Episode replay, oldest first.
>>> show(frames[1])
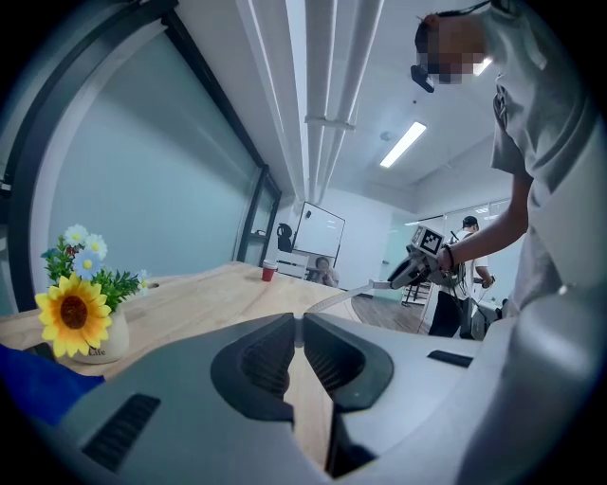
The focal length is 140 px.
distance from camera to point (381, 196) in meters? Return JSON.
{"estimate_m": 3.38}

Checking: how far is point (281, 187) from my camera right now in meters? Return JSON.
{"estimate_m": 2.25}

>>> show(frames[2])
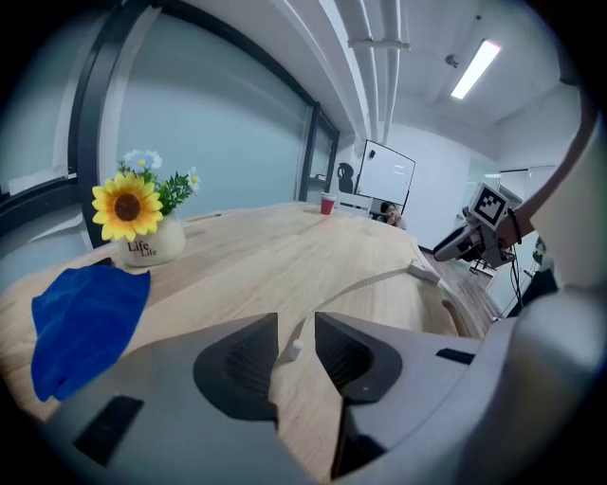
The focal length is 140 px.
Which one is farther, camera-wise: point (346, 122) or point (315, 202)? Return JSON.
{"estimate": "point (315, 202)"}

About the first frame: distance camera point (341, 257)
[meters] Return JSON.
{"estimate_m": 3.38}

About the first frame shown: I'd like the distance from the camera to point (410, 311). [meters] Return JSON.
{"estimate_m": 3.00}

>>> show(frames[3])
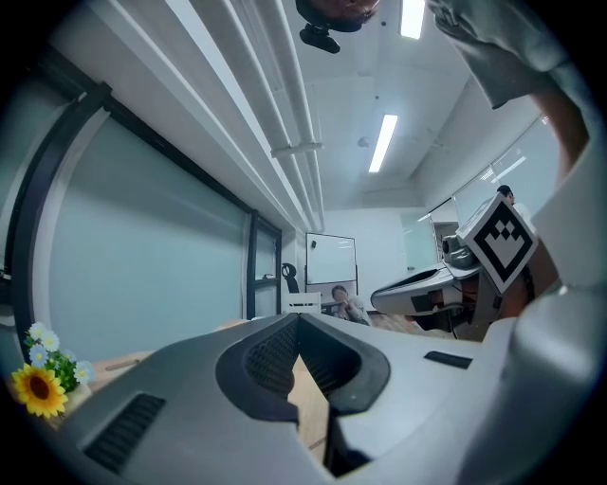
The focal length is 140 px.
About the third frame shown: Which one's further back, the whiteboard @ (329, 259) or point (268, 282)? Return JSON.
{"estimate": "whiteboard @ (329, 259)"}

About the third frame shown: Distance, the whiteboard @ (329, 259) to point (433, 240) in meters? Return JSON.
{"estimate_m": 2.80}

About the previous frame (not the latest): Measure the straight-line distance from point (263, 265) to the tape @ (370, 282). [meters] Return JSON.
{"estimate_m": 0.19}

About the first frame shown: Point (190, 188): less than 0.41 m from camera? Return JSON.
{"estimate": false}

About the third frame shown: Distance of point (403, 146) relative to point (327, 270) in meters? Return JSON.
{"estimate_m": 2.81}

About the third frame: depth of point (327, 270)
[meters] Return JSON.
{"estimate_m": 2.54}

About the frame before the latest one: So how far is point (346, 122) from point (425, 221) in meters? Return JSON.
{"estimate_m": 2.53}

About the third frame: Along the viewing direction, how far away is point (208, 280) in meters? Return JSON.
{"estimate_m": 1.01}

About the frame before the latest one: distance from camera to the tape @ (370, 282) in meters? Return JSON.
{"estimate_m": 0.24}

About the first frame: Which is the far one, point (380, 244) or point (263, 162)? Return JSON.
{"estimate": "point (380, 244)"}

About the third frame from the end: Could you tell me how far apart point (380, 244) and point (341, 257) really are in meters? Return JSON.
{"estimate_m": 1.09}

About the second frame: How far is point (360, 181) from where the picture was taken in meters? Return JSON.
{"estimate_m": 2.12}

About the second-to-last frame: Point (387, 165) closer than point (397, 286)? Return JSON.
{"estimate": false}

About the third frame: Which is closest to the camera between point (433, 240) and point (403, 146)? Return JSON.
{"estimate": "point (403, 146)"}

